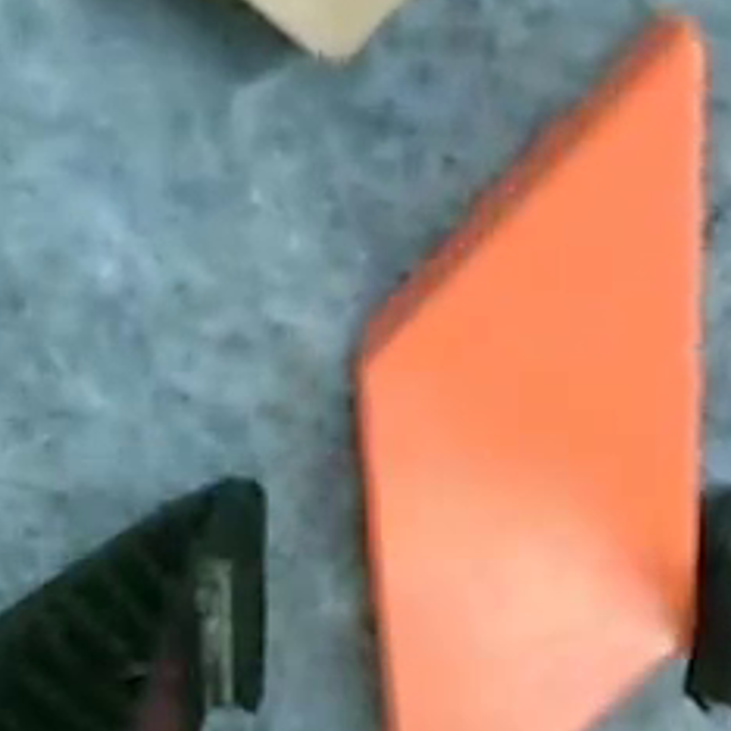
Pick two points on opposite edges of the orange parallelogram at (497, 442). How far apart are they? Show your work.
Real size ~ 2.6 cm
Opposite edges: (362, 440), (699, 446)
Apparent size = sqrt((699 - 362)**2 + (446 - 440)**2) = 337 px
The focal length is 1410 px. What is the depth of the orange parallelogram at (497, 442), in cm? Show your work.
Depth = focal length * real size / apparent size = 1410 * 2.6 / 337 = 10.9 cm
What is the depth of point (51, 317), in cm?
11.2
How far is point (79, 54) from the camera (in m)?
0.10
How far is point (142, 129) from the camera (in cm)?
10.7
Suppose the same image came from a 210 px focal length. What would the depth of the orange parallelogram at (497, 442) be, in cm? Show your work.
Depth = focal length * real size / apparent size = 210 * 2.6 / 337 = 1.6 cm
